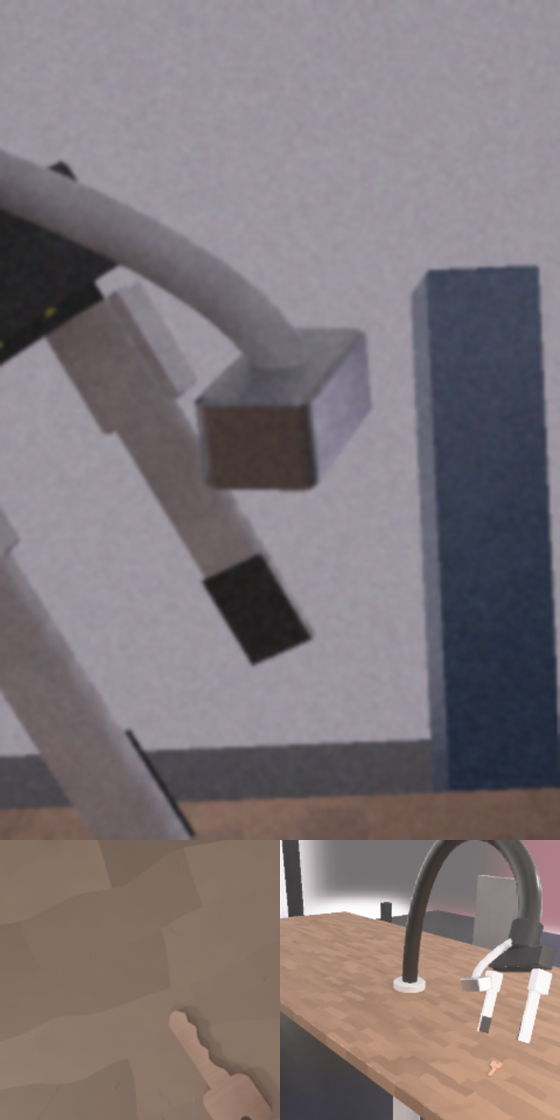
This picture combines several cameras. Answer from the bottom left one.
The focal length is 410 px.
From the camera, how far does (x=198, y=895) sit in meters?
0.152

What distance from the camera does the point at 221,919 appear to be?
149 millimetres

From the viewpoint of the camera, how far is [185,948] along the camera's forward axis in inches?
6.06

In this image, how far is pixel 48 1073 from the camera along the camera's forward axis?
175mm

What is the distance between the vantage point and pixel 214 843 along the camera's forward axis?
0.495 feet

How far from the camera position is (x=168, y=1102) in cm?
15.5

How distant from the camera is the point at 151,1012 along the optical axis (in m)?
0.158

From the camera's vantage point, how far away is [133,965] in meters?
0.162
